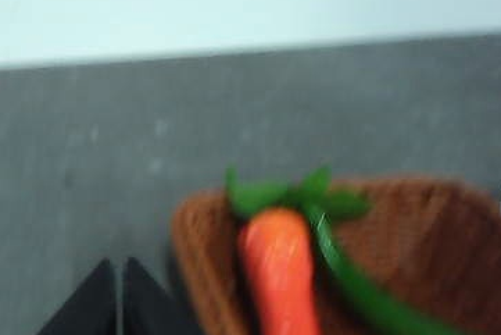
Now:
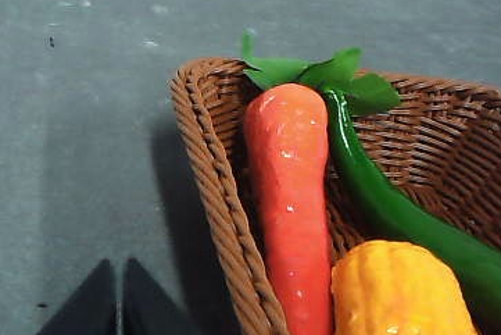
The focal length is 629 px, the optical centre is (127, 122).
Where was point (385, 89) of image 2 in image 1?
[358, 198]
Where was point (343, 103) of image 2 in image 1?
[322, 218]
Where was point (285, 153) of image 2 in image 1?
[274, 277]
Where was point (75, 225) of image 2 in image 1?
out of view
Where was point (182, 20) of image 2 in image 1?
[182, 136]
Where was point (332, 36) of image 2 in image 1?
[320, 128]
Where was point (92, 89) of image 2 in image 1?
[108, 222]
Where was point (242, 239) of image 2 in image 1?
out of view
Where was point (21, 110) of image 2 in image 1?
[49, 255]
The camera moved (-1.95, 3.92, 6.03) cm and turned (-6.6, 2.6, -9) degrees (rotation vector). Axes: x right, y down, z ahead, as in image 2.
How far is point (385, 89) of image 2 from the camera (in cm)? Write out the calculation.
Same point in image 1: (358, 198)
Lens distortion: small
Corrected for the turn = (358, 198) rotated by (6.6, -2.6, 9) degrees = (315, 157)
Shift in x = 315 - 385 = -70 px
Pixels from centre = 315 - 127 = 188 px
Depth = (focal length * move right - pixels from centre * move ahead) / shift = (629 * (-1.95) - 188 * 6.03) / (-70) = (-1226.55 - 1133.64) / (-70) = -2360.19 / (-70) = 33.7 cm
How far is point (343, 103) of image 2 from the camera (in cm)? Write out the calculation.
Same point in image 1: (322, 218)
Lens distortion: small
Corrected for the turn = (322, 218) rotated by (6.6, -2.6, 9) degrees = (278, 171)
Shift in y = 171 - 103 = 68 px
Pixels from centre = 171 - 122 = 49 px
Depth = (focal length * move down - pixels from centre * move ahead) / shift = (629 * 3.92 - 49 * 6.03) / 68 = (2465.68 - 295.47) / 68 = 2170.21 / 68 = 31.9 cm
